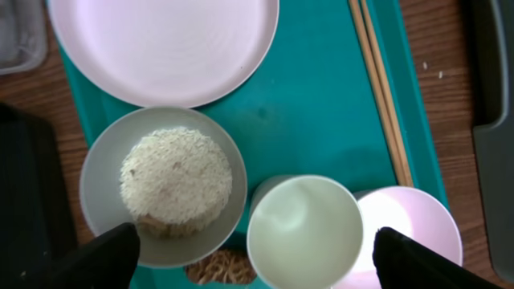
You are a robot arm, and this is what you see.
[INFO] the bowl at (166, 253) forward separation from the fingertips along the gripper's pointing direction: 3.0 inches
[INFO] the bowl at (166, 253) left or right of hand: left
